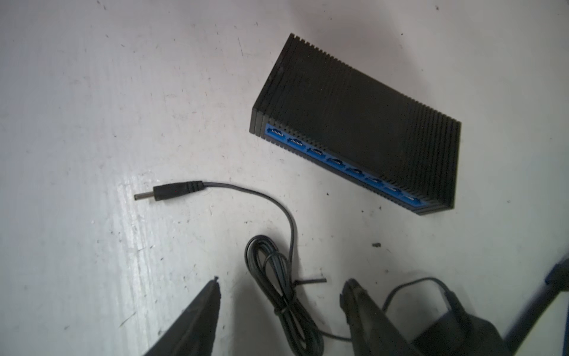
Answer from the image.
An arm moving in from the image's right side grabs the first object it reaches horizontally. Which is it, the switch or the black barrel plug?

the switch

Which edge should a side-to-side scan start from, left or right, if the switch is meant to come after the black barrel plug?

left

